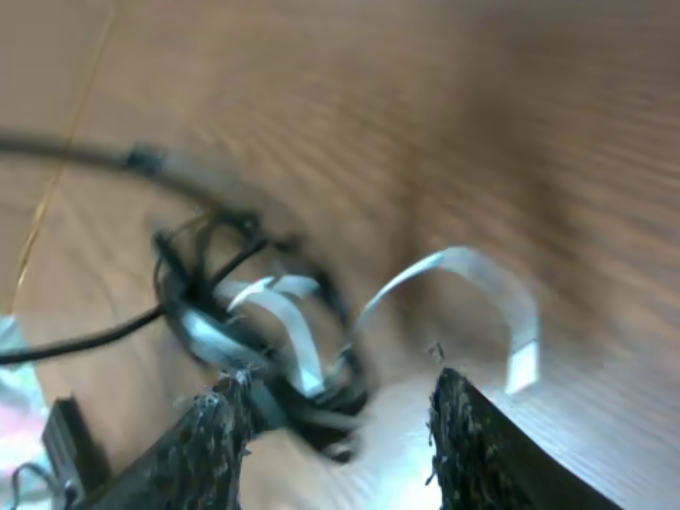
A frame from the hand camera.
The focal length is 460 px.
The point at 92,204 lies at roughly 663 mm from the camera.
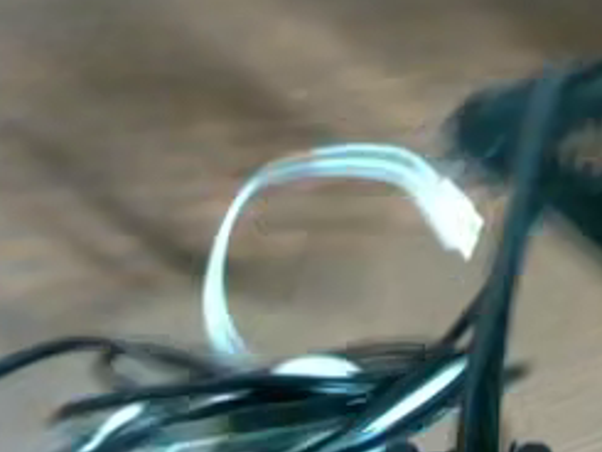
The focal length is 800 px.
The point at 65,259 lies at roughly 380 mm from the camera.
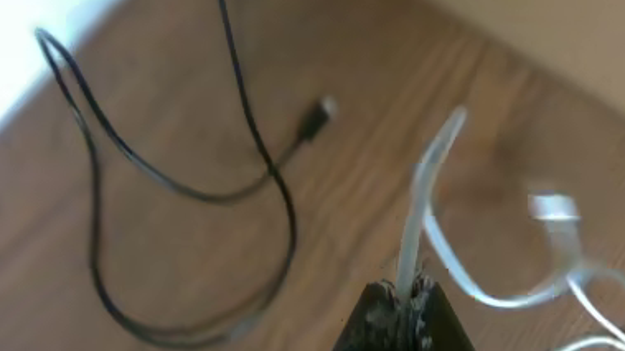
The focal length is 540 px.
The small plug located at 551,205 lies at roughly 348 mm from the camera.
